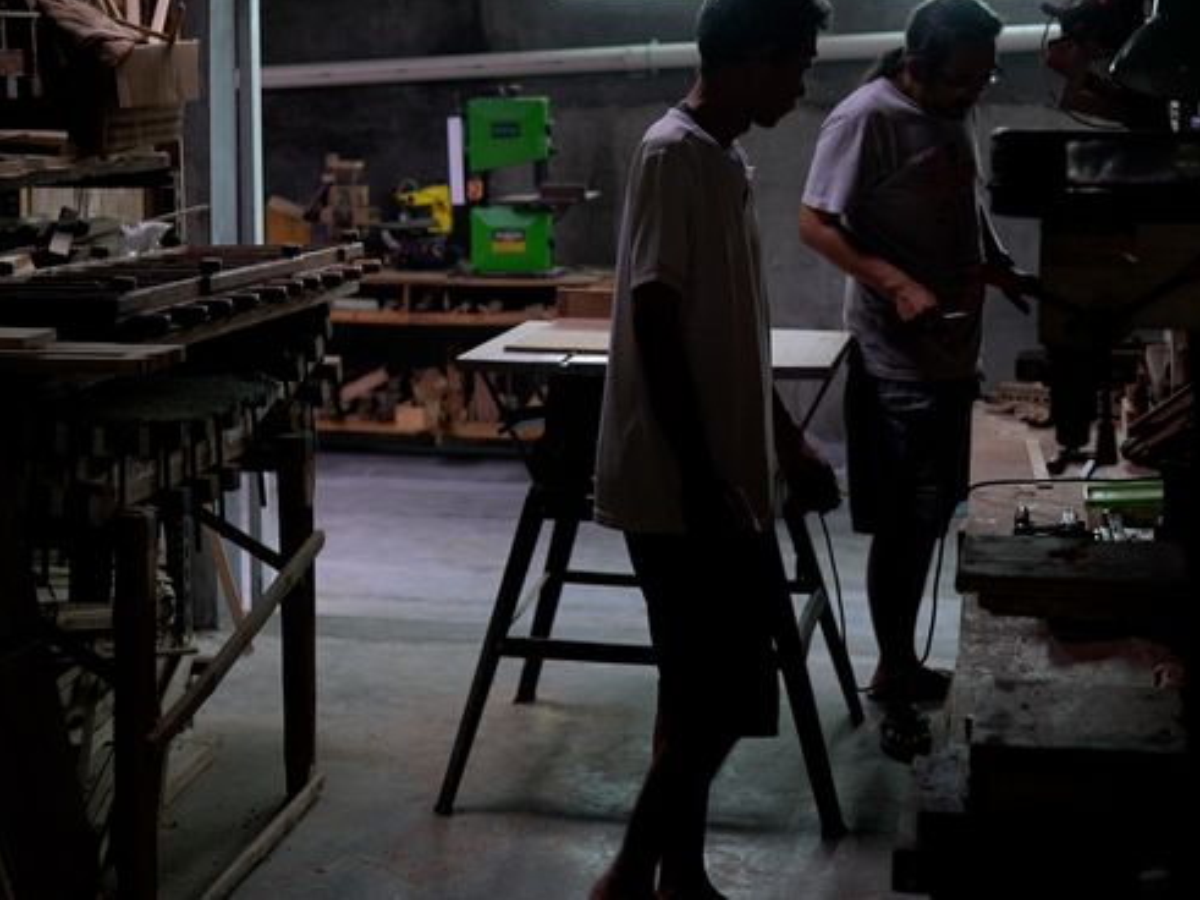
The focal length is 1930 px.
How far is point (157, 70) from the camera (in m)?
4.47
